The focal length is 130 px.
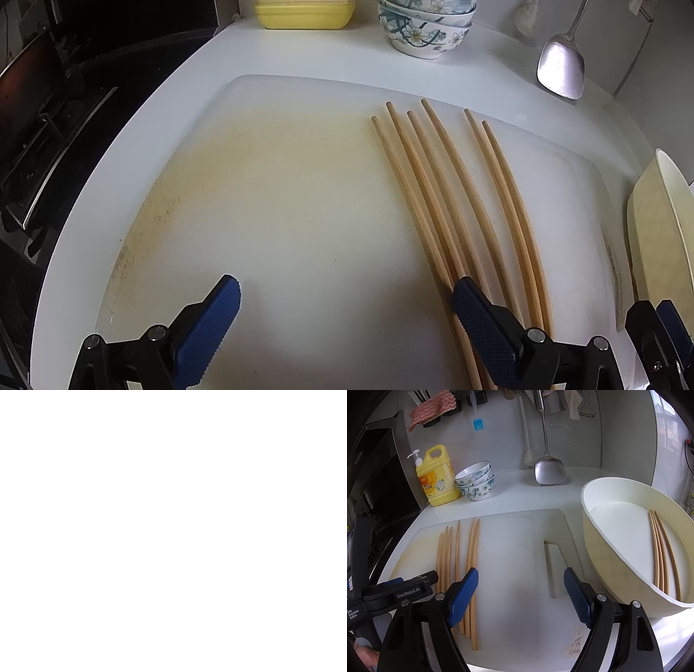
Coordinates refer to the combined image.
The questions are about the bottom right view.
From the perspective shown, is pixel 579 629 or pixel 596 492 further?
pixel 596 492

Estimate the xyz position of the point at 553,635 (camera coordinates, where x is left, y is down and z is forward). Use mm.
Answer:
(-34, 104, 112)

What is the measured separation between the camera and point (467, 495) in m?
0.36

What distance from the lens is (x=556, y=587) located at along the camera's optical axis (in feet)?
0.51

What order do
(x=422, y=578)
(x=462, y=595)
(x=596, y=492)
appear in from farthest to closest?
(x=596, y=492) > (x=422, y=578) > (x=462, y=595)

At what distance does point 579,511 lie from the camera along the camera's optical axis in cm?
27.4

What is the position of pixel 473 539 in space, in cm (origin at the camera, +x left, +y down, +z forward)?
(8.8, 0.3, 23.6)

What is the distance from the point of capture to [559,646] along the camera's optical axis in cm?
10.0

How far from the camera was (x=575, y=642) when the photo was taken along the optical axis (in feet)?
0.33

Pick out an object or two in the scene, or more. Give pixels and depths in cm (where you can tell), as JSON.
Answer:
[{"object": "basin", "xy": [661, 555]}, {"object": "stained cutting board", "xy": [516, 564], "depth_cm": 18.8}]

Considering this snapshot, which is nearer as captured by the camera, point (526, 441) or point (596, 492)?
point (596, 492)

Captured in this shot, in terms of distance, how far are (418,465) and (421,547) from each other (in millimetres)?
323

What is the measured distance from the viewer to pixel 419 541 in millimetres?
269

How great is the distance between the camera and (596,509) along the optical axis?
23.1 centimetres

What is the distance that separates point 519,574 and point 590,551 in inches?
3.86

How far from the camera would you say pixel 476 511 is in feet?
1.12

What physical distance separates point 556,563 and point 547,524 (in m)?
0.09

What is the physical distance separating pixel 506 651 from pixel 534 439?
20.74 inches
